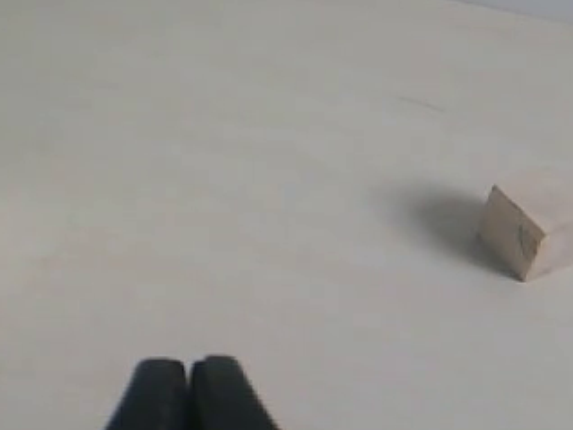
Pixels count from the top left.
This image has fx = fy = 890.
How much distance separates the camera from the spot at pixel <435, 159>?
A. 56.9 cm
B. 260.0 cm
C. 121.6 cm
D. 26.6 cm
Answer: A. 56.9 cm
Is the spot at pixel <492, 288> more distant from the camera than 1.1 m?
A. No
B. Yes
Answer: A. No
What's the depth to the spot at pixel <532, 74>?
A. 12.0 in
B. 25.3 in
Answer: B. 25.3 in
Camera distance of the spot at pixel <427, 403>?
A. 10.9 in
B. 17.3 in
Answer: B. 17.3 in
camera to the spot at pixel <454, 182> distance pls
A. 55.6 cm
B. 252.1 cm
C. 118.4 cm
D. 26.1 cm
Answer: A. 55.6 cm
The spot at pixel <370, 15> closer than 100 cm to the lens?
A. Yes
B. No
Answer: A. Yes
